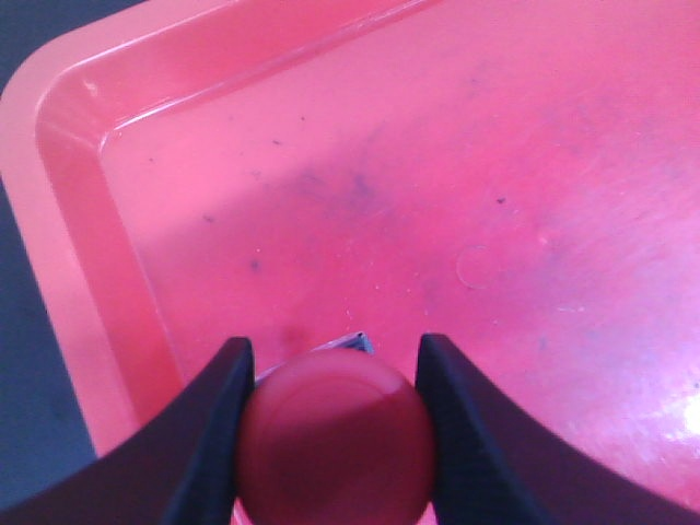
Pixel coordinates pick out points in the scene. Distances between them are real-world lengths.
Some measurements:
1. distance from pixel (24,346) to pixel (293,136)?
13.1cm
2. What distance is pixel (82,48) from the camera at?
19.4cm
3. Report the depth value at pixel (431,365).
10.8cm
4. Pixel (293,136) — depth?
21.8cm
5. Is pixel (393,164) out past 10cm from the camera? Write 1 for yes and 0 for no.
1
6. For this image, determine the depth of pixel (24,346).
20.7cm
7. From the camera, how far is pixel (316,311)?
20.4cm
